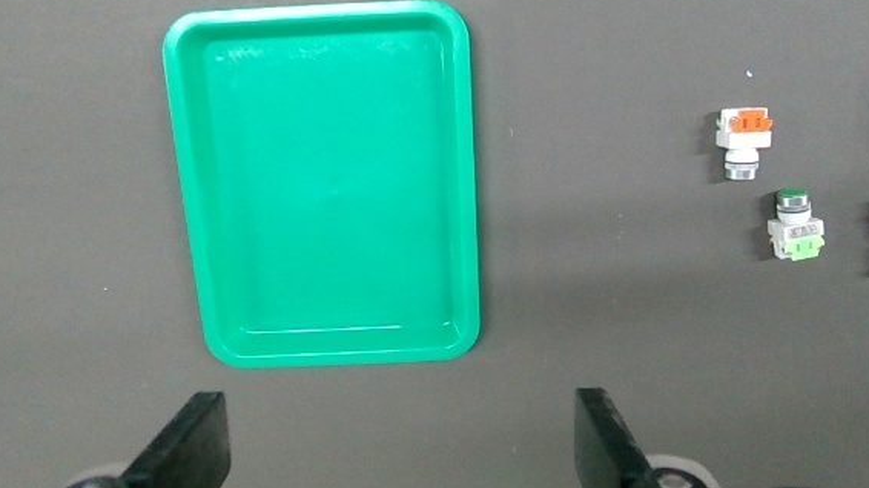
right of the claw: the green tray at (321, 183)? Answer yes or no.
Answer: No
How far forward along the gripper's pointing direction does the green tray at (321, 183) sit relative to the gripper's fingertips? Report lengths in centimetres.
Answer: 40.2 centimetres
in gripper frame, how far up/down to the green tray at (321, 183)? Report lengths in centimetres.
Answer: 4.7 centimetres up
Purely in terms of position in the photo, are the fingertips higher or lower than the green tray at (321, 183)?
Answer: Lower
